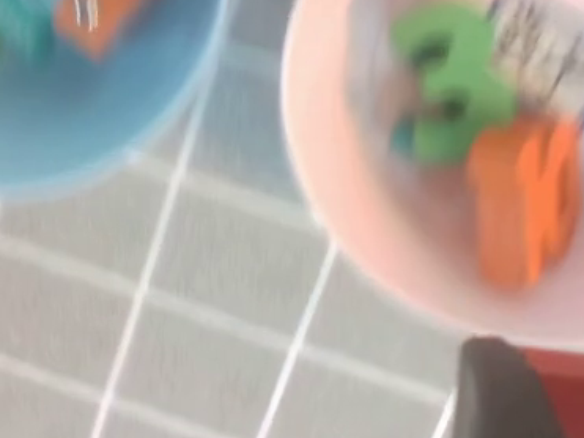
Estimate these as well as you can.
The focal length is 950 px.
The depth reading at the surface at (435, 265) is 9in.
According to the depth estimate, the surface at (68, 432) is 12in from the camera.
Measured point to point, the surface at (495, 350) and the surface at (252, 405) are 7in apart.
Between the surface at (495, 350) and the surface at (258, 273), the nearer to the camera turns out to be the surface at (495, 350).
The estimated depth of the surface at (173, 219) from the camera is 11in.
